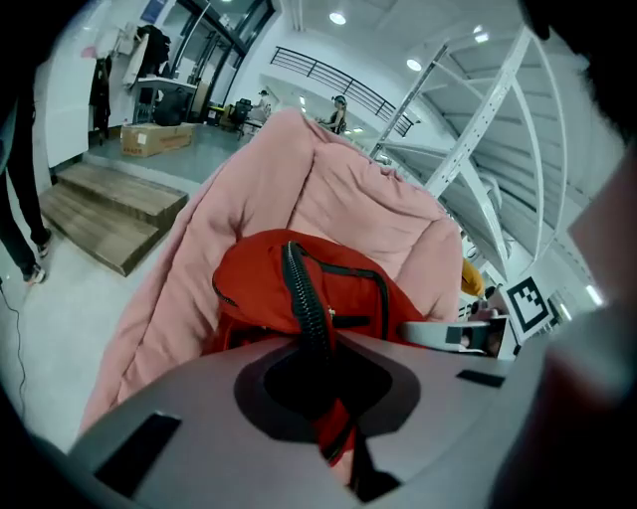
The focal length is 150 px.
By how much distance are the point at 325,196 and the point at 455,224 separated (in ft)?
1.377

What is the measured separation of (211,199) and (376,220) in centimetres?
32.1

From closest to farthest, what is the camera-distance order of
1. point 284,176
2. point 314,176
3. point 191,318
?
point 191,318 → point 284,176 → point 314,176

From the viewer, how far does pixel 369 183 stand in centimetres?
30.0

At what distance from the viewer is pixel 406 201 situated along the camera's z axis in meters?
0.311

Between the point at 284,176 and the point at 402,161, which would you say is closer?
the point at 284,176

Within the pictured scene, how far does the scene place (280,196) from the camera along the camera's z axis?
10.77 inches

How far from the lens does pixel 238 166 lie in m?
0.206

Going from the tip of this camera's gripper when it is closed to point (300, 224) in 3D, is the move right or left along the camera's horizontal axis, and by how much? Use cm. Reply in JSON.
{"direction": "left", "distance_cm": 5.1}

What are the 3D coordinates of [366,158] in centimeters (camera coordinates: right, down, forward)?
(11.2, -22.8, 31.0)

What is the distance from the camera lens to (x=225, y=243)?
0.683ft

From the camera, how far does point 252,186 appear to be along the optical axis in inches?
8.79

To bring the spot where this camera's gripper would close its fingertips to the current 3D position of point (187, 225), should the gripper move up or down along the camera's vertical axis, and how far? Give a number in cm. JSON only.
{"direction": "up", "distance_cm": 9.4}

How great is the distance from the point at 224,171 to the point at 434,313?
0.535 m

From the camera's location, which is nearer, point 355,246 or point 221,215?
point 221,215

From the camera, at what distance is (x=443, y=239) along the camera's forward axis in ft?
1.175

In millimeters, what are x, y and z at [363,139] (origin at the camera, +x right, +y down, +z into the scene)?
(1530, -3979, 4306)

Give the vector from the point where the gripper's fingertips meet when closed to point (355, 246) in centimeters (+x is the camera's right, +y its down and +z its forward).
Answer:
(8.2, -7.6, 25.4)

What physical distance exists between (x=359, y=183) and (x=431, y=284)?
31.3 centimetres

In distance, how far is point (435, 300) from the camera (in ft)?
1.046

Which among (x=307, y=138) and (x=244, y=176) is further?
(x=307, y=138)

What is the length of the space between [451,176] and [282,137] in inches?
17.24

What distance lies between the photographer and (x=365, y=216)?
325 millimetres

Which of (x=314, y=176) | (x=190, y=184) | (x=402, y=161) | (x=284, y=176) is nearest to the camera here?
(x=284, y=176)

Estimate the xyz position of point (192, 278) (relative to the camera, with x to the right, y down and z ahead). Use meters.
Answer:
(-0.163, 0.031, 0.159)

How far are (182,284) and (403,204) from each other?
1.410ft

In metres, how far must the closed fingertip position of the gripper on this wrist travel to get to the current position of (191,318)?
0.168
